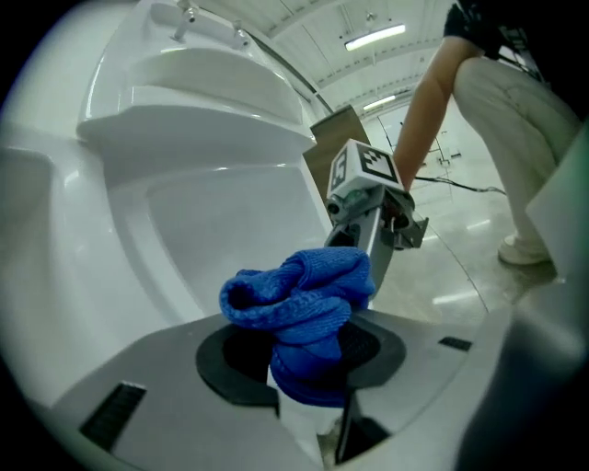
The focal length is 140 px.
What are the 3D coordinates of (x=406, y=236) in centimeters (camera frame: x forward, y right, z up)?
(14.7, 13.8, -0.2)

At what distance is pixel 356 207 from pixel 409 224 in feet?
0.208

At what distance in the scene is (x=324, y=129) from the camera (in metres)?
0.750

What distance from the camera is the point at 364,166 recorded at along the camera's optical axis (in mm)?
127

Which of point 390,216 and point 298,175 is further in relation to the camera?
point 298,175

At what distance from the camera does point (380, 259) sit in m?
0.114

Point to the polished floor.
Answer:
(460, 297)

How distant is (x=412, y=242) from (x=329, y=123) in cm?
91.4

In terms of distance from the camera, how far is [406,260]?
1.249 ft

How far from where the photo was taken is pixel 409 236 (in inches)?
5.81

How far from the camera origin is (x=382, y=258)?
0.115 m

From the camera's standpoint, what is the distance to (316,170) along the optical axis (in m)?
0.873

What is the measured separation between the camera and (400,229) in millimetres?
142

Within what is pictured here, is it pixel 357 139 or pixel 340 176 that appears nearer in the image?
pixel 340 176

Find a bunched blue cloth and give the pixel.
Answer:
(297, 297)

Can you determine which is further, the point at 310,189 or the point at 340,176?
the point at 310,189

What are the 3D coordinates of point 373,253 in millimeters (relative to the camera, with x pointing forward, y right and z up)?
(113, 69, -16)

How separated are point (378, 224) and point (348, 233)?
59mm

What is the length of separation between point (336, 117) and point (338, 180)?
85.4 cm
